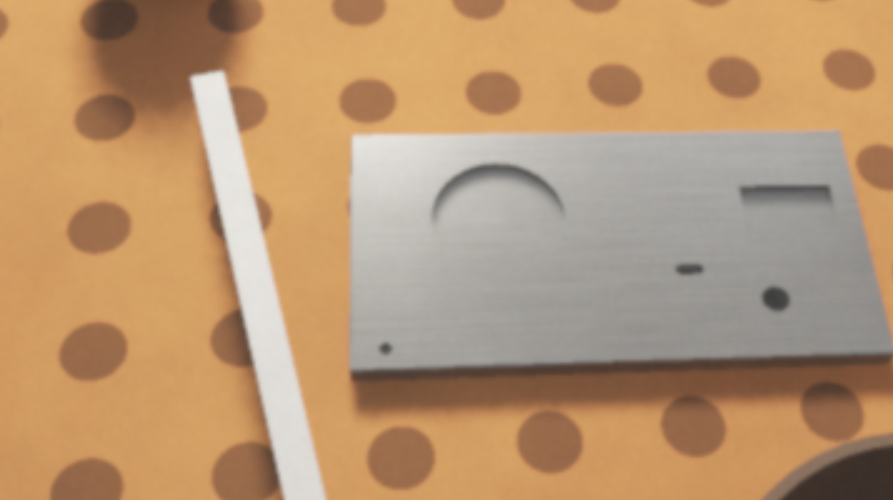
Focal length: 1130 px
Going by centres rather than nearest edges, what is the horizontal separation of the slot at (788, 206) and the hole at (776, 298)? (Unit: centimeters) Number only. 4
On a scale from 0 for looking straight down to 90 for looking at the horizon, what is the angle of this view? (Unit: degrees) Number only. 31
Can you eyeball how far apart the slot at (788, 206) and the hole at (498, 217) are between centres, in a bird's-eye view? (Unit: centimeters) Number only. 10
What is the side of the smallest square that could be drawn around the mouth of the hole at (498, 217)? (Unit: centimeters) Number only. 5
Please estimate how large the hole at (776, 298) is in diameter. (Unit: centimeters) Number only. 1
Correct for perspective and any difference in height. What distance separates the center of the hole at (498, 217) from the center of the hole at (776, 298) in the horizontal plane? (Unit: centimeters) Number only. 10
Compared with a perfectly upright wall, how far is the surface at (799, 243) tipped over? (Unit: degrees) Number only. 90
